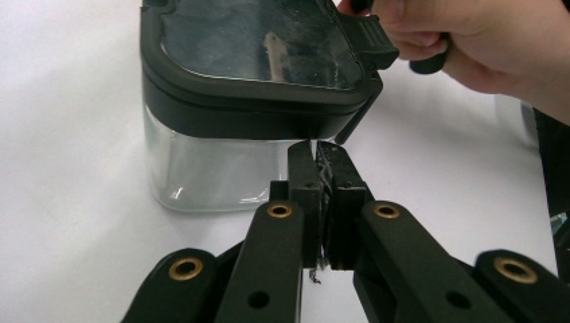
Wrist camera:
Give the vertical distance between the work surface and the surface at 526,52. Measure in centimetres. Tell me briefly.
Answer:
It's 8.9 cm up.
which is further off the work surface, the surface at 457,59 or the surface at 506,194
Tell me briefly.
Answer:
It's the surface at 457,59.
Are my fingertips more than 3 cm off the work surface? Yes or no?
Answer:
Yes.
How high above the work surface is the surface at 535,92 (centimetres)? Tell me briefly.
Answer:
It's 6.8 cm up.
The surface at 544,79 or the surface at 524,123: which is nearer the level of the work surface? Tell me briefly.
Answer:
It's the surface at 524,123.
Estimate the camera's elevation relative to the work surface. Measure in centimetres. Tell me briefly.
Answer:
The camera is at 14.1 cm.
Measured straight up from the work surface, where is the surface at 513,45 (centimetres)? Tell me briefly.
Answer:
Its height is 8.9 cm.
